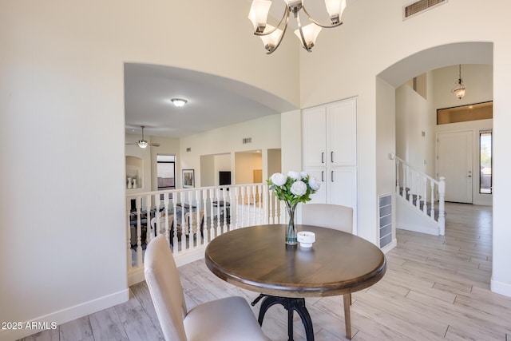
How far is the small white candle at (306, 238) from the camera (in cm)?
140.7
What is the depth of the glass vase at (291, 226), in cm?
146.3
